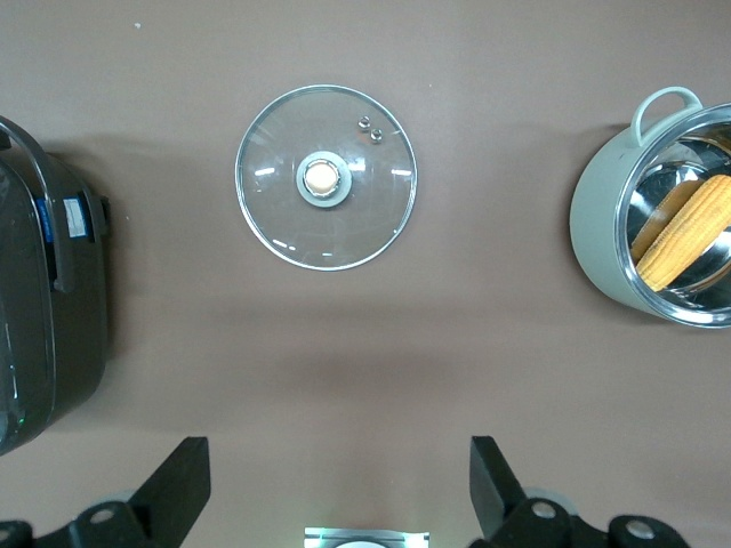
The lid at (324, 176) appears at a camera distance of 20.9 inches.
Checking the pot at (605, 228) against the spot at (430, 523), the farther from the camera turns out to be the spot at (430, 523).
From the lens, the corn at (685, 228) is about 20.8 inches away.
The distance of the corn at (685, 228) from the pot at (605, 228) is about 5.0 inches.
